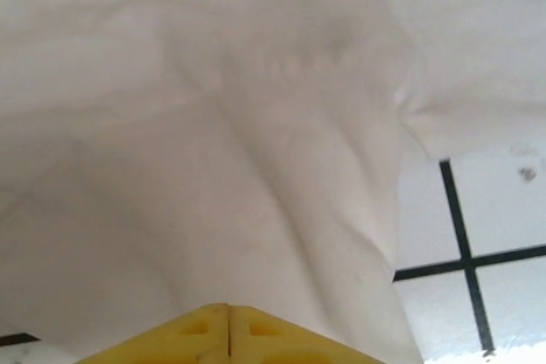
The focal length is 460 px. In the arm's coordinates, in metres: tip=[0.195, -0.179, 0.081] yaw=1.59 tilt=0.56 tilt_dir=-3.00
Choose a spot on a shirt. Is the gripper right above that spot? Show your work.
Shirt: pixel (139, 112)
Spot straight below the gripper: (240, 275)
Gap right in the picture ≈ -0.039 m
Gap up in the picture ≈ 0.061 m
Picture right, in the arm's axes = (cos(yaw), sin(yaw)) = (cos(1.59), sin(1.59)) = (-0.019, 1.000)
Picture up, in the arm's axes = (-sin(yaw), cos(yaw)) = (-1.000, -0.019)
Move = gap right * picture right + gap up * picture up = -0.039 * (-0.019, 1.000) + 0.061 * (-1.000, -0.019) = (-0.060, -0.040) m
New position = tip + move = (0.195, -0.179) + (-0.060, -0.040) = (0.135, -0.219) m
Length of the move = sqrt((-0.060)^2 + (-0.040)^2) = 0.072 m
Lined up (within 0.02 m)? 0.072 >= 0.02, so no
